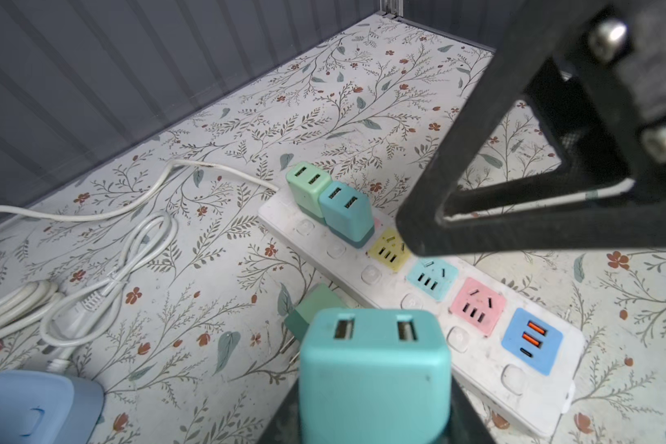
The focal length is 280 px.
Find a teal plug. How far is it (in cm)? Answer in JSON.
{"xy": [376, 357], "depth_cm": 6.9}
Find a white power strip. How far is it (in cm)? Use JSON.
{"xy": [529, 396], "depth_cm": 18.5}
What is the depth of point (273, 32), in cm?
51.6
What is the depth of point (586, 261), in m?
0.26
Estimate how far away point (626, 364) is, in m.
0.21
